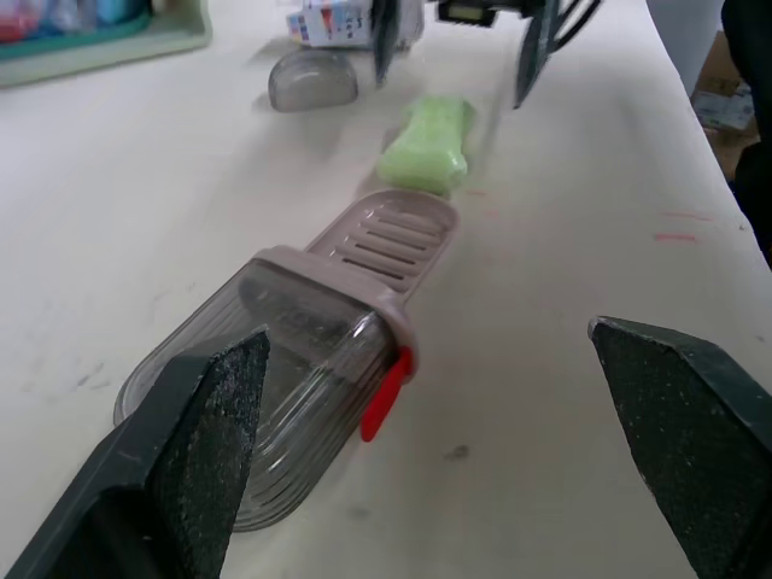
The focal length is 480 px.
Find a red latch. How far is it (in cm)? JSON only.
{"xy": [379, 409], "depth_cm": 15.6}
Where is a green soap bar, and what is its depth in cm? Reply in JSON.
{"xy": [425, 159], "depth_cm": 25.2}
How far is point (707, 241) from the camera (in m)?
0.224
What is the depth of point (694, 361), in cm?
7.1
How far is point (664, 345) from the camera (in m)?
0.076
